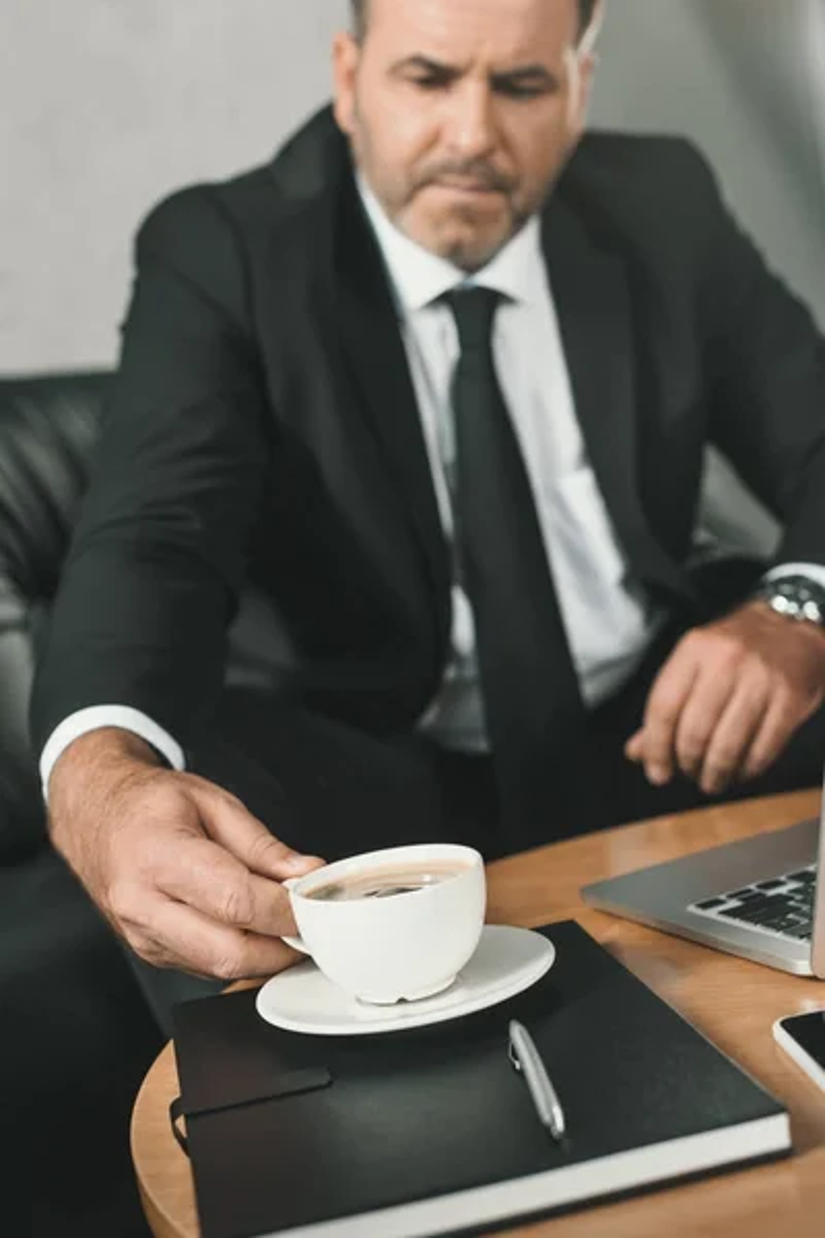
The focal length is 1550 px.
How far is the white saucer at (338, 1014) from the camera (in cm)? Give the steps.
Edge pixels: (257, 1013), (556, 952)
True span across the view ≈ 13.9 cm
Apparent span = √((556 − 257)² + (1013 − 952)²) = 305 px
Distance from the camera = focal length × true span ÷ apparent span = 1550 × 13.9 ÷ 305 = 70.6 cm
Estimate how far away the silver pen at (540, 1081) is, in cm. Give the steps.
Edge pixels: (509, 1025), (564, 1137)
True span across the view ≈ 4.8 cm
Apparent span = √((564 − 509)² + (1137 − 1025)²) = 125 px
Distance from the camera = focal length × true span ÷ apparent span = 1550 × 4.8 ÷ 125 = 59.5 cm
